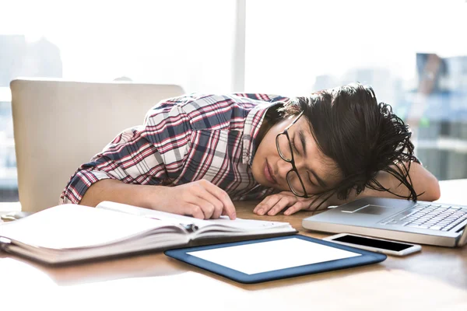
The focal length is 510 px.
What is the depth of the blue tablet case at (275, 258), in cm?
59.7
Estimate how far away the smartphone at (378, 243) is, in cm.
73.2
